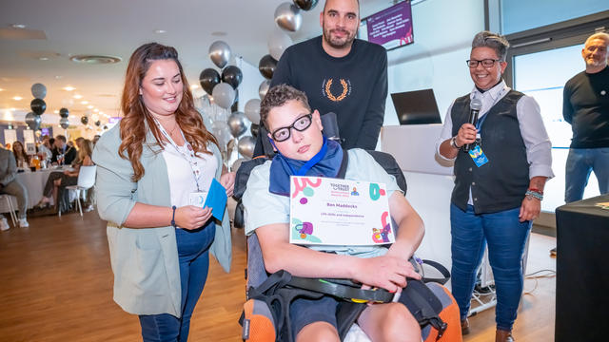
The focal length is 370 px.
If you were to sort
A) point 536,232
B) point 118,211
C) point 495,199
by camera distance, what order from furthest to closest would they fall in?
point 536,232, point 495,199, point 118,211

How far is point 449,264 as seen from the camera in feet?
8.99

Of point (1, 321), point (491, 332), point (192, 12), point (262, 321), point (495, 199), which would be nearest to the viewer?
point (262, 321)

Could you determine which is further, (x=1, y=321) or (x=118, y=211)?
(x=1, y=321)

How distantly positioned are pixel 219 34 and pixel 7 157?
4.16m

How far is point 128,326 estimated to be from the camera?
276cm

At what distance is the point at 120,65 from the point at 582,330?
1053 cm

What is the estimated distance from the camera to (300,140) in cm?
137

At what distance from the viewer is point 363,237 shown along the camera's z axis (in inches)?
49.9

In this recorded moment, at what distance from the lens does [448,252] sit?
107 inches

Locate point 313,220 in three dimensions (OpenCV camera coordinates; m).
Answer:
(0.03, 0.17, 1.25)

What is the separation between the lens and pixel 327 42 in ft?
6.11

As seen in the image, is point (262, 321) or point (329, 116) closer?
point (262, 321)

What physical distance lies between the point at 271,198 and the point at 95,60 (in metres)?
9.41

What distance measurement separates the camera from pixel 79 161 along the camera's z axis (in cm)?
775

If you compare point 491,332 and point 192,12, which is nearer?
point 491,332

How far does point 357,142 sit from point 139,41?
278 inches

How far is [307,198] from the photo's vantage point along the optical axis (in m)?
1.26

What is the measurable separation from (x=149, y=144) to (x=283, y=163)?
0.50 m

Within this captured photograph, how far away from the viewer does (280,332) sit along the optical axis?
45.1 inches

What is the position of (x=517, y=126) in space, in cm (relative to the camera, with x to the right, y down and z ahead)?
(111, -23, 196)

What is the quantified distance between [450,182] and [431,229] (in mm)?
387

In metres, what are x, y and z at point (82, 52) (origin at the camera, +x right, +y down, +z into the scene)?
(-4.90, -2.61, 8.25)
